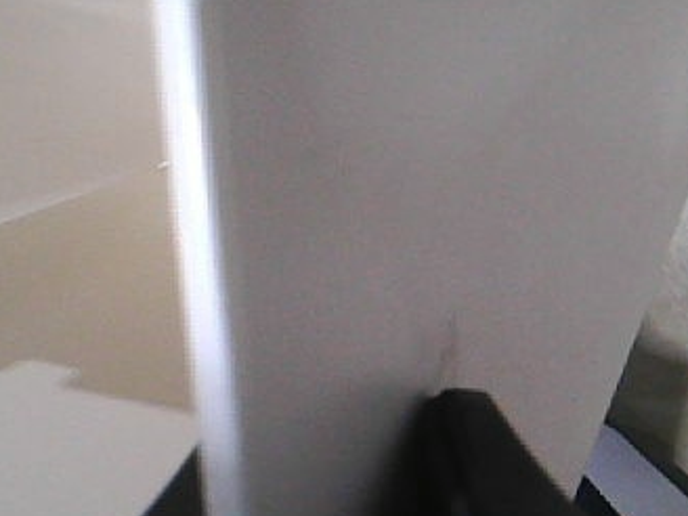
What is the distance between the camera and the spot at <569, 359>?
21.3 cm
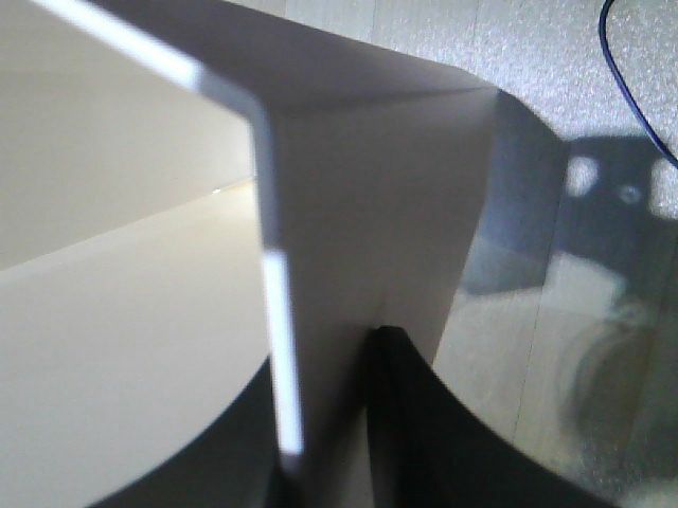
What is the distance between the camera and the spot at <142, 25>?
8.7 cm
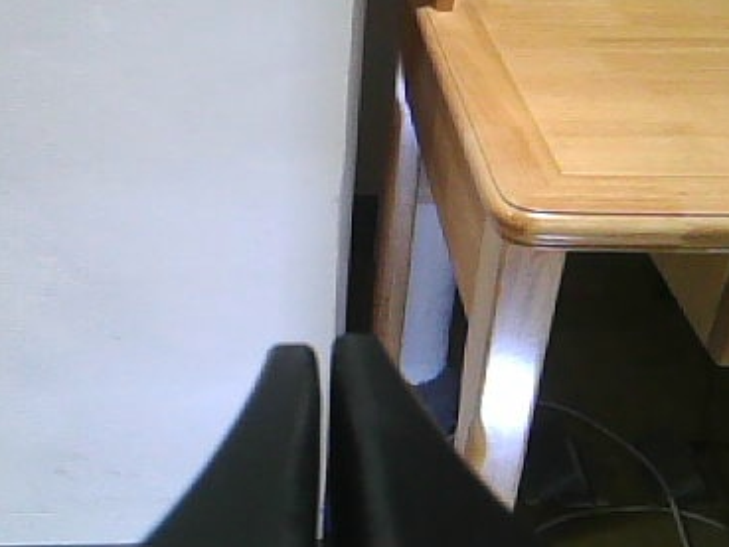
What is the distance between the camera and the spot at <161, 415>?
98.9 cm
